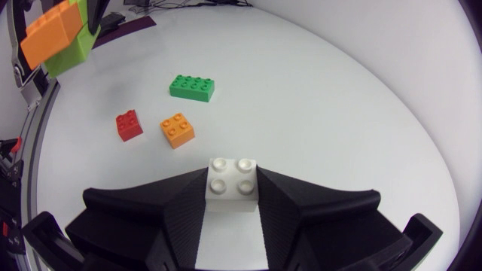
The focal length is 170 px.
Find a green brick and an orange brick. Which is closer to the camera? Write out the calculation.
Green brick: pixel (188, 87), depth ≈ 24.1 cm
Orange brick: pixel (178, 130), depth ≈ 19.2 cm
Comparison: 19.2 < 24.1
Answer: orange brick
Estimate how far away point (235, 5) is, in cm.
76.5
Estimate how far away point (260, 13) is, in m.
0.675
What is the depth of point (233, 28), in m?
0.478
